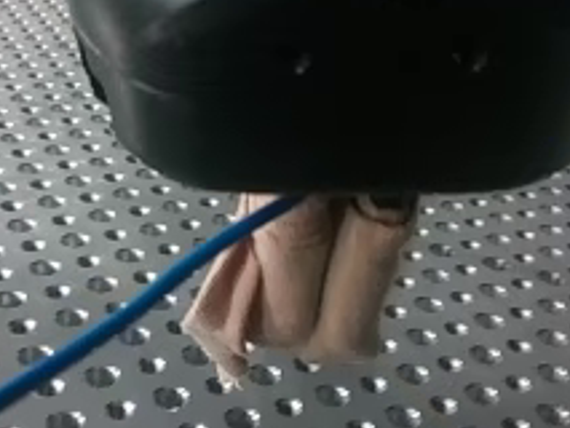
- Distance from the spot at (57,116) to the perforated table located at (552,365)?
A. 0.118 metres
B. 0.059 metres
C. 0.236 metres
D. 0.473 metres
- C
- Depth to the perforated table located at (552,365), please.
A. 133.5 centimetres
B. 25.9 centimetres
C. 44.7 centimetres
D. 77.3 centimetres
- B
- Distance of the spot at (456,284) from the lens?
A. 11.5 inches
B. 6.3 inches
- A
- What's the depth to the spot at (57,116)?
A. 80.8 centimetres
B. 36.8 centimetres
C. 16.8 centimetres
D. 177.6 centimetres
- B
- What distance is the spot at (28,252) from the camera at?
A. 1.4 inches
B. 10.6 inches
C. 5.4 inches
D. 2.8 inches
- B
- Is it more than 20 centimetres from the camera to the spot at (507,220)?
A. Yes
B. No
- A
